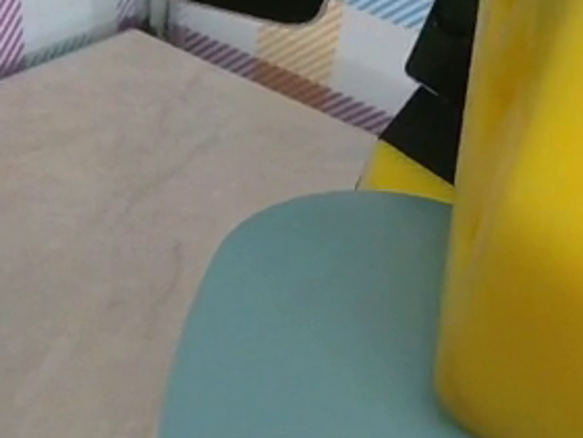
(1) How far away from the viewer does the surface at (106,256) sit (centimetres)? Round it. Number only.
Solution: 55
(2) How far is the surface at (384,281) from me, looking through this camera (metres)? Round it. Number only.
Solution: 0.08
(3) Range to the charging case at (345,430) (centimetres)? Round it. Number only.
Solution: 6
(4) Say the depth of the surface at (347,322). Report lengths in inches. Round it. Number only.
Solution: 3
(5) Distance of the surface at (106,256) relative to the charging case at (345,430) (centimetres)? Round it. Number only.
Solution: 50
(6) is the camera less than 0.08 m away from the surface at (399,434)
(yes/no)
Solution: Yes
